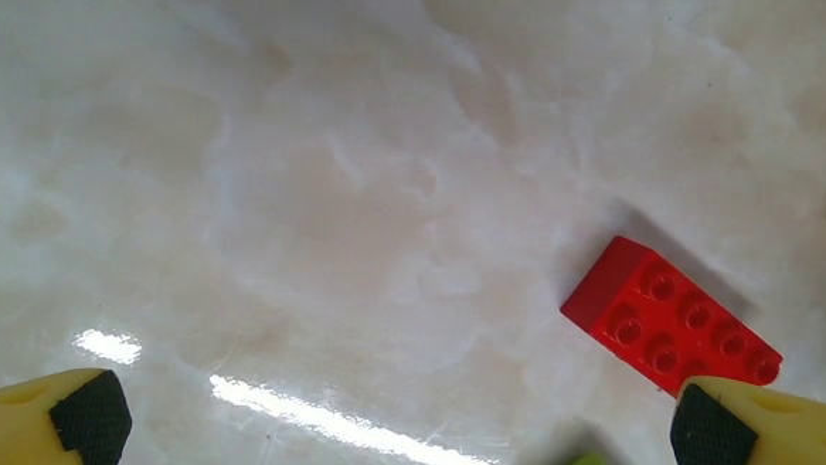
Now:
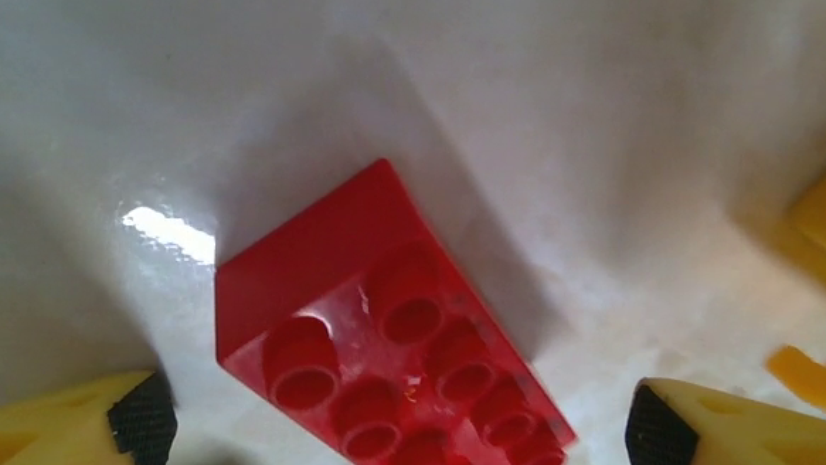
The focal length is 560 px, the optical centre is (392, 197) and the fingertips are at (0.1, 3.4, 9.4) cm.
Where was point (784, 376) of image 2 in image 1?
out of view
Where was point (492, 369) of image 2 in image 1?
[708, 305]
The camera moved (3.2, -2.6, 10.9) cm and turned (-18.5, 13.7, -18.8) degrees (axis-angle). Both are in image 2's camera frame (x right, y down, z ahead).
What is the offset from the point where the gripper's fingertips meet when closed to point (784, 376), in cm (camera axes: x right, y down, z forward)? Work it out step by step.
In image 1: out of view, so can't triangulate
Depth by eye: about 9.7 cm
Right of the camera = (x - centre x) * depth / focal length = (784 - 392) * 9.7 / 560 = 6.8 cm
Down from the camera = (y - centre y) * depth / focal length = (376 - 197) * 9.7 / 560 = 3.1 cm
From the fingertips = (right, down, depth) - fingertips = (6.8, 3.1, 9.7) - (0.1, 3.4, 9.4) = (6.7, -0.3, 0.3) cm
Would the fingertips close on that exact spot? no
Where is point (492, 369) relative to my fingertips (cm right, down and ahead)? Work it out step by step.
In image 1: (708, 305)
Lens distortion: small
Corrected for the turn = (708, 305) rotated by (18.5, -13.7, 18.8) degrees = (528, 188)
Disparity in y = 188 - 369 = -181 px
Pixels from centre = 188 - 197 = -9 px
Depth = (focal length * move down - pixels from centre * move ahead) / disparity = (560 * (-2.6) - (-9) * 10.9) / (-181) = (-1456 - (-98.1)) / (-181) = -1357.9 / (-181) = 7.5 cm
Right of the camera = (x - centre x) * depth / focal length = (492 - 392) * 7.5 / 560 = 1.3 cm
Down from the camera = (y - centre y) * depth / focal length = (369 - 197) * 7.5 / 560 = 2.3 cm
From the fingertips = (right, down, depth) - fingertips = (1.3, 2.3, 7.5) - (0.1, 3.4, 9.4) = (1.2, -1.1, -1.9) cm
Would the fingertips close on that exact spot? no
